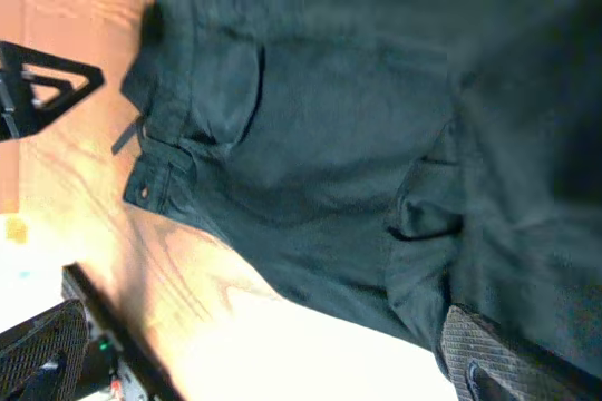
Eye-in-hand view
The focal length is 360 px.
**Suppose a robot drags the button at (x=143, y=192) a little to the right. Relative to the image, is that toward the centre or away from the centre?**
toward the centre

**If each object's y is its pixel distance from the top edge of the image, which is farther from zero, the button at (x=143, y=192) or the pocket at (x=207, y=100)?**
the button

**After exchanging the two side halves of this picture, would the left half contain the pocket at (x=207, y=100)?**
no

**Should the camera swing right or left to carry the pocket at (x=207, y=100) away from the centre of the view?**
right

